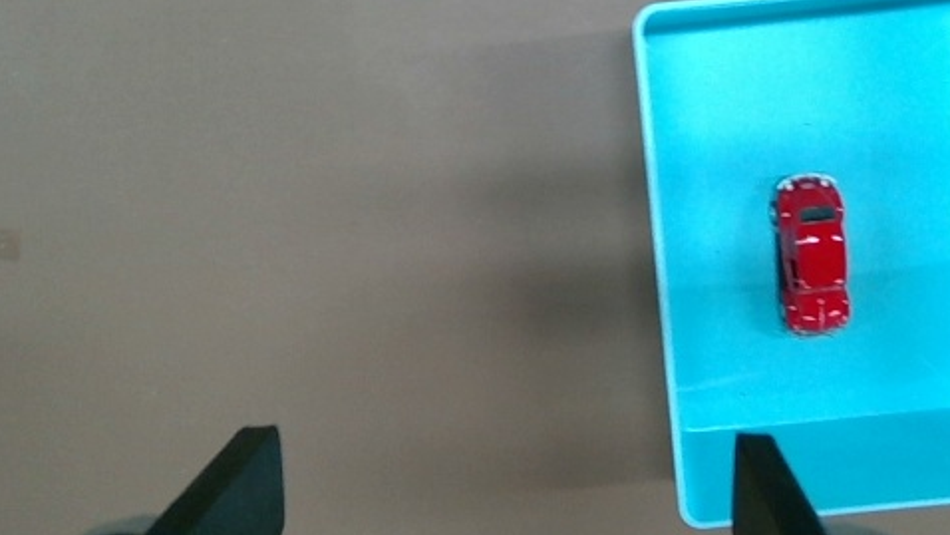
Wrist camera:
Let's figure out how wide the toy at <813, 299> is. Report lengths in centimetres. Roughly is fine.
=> 4 centimetres
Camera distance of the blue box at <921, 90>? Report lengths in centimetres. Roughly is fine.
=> 52 centimetres
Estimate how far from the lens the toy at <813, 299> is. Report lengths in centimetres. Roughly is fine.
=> 52 centimetres
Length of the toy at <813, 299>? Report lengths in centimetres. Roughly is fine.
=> 11 centimetres
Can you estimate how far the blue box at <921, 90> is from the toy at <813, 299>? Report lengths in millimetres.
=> 161 millimetres
